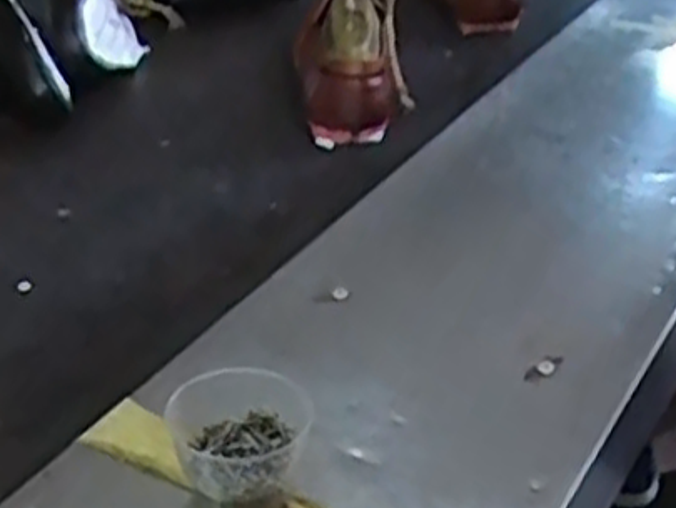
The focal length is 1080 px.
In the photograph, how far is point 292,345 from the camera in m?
0.63

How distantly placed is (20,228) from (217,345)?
24.4cm

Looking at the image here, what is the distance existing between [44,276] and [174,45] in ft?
1.47

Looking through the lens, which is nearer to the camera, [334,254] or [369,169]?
[334,254]

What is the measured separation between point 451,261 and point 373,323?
0.08 m

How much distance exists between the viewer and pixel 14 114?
0.88 meters

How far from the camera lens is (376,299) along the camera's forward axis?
2.150 feet

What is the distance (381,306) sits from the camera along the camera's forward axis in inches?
25.58

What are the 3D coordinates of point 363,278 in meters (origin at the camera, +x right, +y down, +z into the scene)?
(0.016, 0.015, 0.668)

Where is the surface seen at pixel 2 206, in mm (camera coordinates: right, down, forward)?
(-251, -36, 804)

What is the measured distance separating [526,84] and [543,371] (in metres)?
0.41

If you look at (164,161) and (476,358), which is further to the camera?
(164,161)

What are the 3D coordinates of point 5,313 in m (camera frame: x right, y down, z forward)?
(-0.215, 0.038, 0.699)

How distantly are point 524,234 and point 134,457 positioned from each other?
322 mm

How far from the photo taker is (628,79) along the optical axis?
100.2cm

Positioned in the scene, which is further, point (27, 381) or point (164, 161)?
point (164, 161)

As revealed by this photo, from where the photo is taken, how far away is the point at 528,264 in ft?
2.31

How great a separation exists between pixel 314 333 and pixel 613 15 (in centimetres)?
65.3

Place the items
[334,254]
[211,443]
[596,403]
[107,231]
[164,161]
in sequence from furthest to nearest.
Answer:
[164,161], [107,231], [334,254], [596,403], [211,443]

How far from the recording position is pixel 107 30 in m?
0.96

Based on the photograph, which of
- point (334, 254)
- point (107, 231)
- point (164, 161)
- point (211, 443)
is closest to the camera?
point (211, 443)

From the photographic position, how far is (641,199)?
783 mm

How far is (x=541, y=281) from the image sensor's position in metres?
0.68
